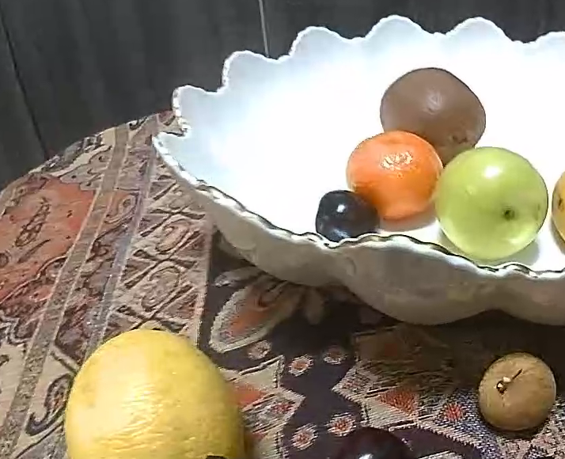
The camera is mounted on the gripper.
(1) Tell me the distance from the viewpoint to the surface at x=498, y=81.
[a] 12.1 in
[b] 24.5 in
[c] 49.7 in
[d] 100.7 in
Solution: a
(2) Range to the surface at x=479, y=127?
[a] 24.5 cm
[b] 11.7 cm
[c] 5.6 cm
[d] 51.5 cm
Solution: a
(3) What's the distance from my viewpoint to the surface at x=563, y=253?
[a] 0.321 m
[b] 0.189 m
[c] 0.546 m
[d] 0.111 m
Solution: b
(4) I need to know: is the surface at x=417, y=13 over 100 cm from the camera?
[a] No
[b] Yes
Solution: a
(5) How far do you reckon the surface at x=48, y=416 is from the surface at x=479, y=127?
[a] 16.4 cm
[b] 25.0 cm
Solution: b
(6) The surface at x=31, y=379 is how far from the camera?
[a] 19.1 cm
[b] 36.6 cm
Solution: a
